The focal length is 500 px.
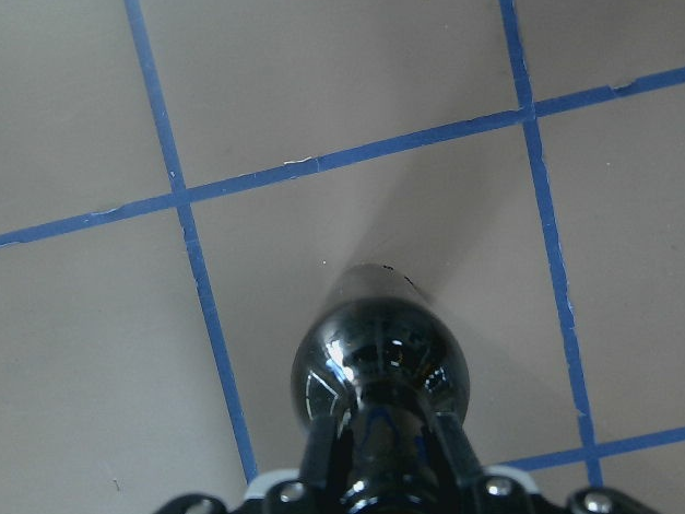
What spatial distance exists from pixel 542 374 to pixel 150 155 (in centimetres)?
31.1

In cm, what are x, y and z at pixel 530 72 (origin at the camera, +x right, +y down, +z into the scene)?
(12.2, -12.0, 32.6)

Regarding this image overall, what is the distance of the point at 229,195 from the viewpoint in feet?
1.146

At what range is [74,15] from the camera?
1.124 feet

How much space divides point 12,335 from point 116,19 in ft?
0.780

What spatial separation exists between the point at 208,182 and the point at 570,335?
0.887 ft

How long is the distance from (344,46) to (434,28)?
59 millimetres

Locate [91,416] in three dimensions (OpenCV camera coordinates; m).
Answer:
(-0.186, 0.118, 0.376)

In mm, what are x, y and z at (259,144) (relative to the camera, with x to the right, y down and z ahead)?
(-56, -76, 344)

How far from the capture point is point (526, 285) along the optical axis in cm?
34.2

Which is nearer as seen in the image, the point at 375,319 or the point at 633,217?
the point at 375,319

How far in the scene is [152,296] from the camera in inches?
14.24

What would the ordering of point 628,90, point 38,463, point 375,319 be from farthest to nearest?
point 38,463 → point 628,90 → point 375,319

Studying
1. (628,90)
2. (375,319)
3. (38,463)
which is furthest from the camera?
(38,463)

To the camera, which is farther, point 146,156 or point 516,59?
point 146,156

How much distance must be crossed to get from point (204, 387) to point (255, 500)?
27.4 centimetres

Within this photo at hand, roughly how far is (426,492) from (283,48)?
11.79 inches

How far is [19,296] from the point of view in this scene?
1.210 feet

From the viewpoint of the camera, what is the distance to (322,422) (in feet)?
0.497

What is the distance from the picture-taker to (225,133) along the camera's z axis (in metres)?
0.345

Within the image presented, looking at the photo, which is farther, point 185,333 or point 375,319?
point 185,333

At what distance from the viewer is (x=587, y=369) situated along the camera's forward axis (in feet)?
1.135

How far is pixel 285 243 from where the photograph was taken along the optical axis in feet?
1.150
